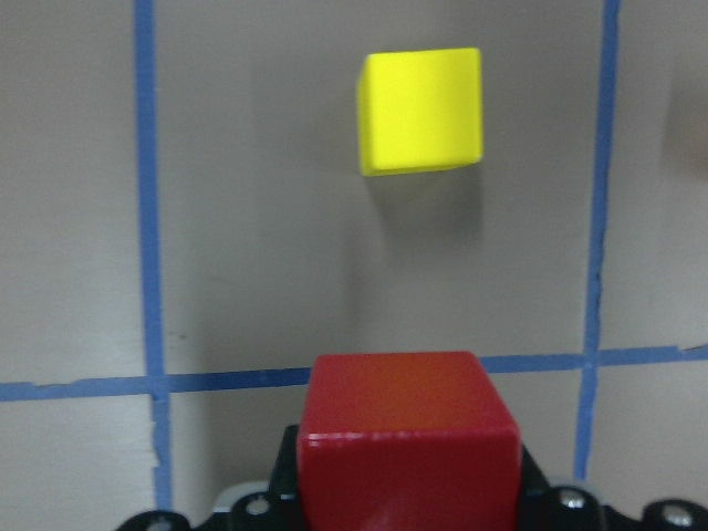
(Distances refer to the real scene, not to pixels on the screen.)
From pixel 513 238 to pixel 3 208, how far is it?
266mm

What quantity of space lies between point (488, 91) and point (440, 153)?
7.3 cm

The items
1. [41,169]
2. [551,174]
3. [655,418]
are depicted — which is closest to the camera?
[41,169]

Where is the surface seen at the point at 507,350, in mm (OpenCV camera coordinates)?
(85, 47, 292)

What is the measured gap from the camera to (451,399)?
12.9 centimetres

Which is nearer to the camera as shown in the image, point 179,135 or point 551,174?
point 179,135

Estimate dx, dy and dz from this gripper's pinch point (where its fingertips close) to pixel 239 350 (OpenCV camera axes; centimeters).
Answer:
(-7.6, -1.3, 11.6)

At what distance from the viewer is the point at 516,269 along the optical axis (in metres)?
0.287

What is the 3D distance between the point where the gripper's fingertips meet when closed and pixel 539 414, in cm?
16.9

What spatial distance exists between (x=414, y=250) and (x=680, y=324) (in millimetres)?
166

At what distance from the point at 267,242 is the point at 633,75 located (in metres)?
0.220

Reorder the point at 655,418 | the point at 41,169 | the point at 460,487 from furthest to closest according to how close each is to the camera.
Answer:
the point at 655,418
the point at 41,169
the point at 460,487

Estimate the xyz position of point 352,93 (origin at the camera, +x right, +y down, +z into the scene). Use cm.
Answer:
(-0.2, -9.1, 26.7)

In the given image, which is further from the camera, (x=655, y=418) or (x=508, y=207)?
(x=655, y=418)

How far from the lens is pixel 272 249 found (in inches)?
10.70

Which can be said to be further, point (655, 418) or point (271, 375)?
point (655, 418)

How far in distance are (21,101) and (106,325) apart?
0.389 feet

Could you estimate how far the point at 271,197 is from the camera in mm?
269

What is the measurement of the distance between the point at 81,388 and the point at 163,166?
125mm

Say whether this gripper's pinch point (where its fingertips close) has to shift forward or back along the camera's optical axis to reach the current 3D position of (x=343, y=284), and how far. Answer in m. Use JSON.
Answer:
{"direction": "forward", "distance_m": 0.118}

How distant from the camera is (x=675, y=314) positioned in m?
0.300

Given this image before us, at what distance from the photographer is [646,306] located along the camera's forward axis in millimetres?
298

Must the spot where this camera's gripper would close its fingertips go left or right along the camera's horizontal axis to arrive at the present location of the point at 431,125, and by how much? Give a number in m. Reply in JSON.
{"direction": "right", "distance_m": 0.020}

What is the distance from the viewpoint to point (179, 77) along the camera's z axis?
0.258 meters

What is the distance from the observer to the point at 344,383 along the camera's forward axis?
0.457 ft

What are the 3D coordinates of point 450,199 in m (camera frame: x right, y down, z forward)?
(0.051, -0.037, 0.279)

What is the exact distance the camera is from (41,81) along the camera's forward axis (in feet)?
0.824
